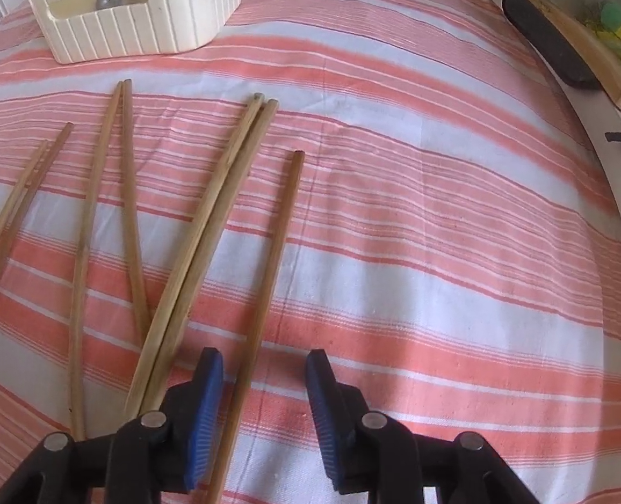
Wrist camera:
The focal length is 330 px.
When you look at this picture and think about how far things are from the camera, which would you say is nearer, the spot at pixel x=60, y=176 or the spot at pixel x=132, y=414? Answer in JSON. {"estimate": "spot at pixel x=132, y=414"}
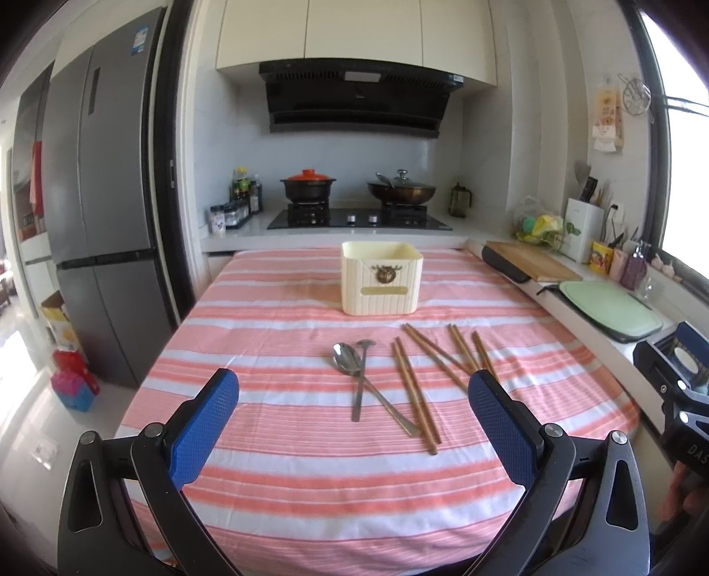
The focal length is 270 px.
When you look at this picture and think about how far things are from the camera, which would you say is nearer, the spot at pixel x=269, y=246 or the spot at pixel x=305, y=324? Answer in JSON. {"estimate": "spot at pixel x=305, y=324"}
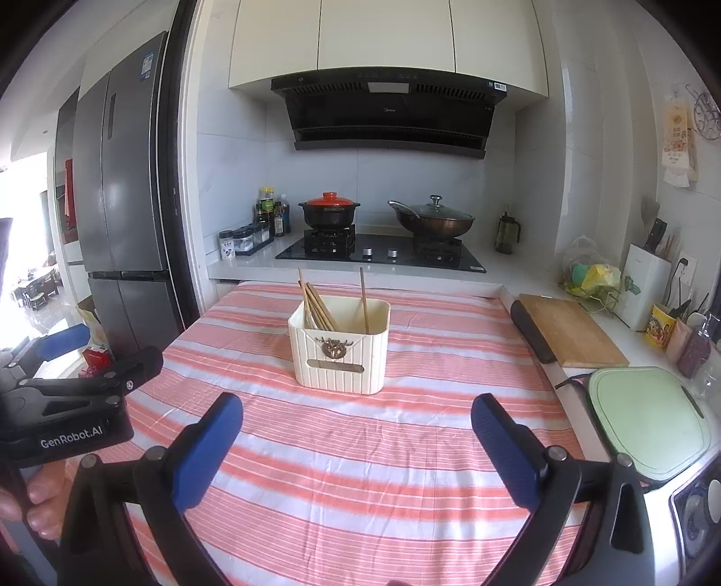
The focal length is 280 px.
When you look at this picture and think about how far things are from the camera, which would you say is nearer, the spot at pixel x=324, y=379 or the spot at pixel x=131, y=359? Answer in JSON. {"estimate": "spot at pixel x=131, y=359"}
